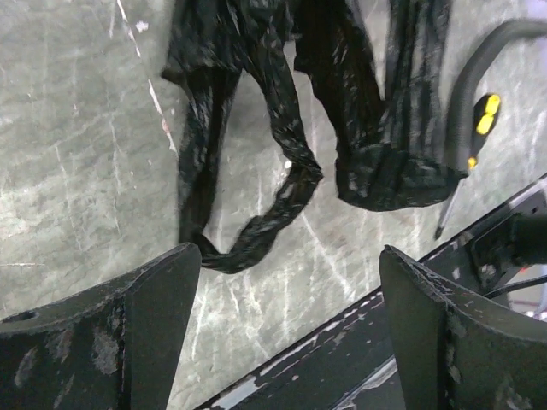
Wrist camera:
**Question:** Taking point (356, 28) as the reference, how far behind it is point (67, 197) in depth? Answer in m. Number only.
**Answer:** 0.073

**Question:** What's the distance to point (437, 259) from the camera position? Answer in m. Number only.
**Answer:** 0.378

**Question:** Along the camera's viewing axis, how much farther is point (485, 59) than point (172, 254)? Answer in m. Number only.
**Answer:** 0.309

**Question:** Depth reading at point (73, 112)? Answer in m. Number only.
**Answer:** 0.235

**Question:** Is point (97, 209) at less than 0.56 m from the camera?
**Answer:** Yes

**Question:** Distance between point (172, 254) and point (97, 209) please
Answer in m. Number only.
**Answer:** 0.129

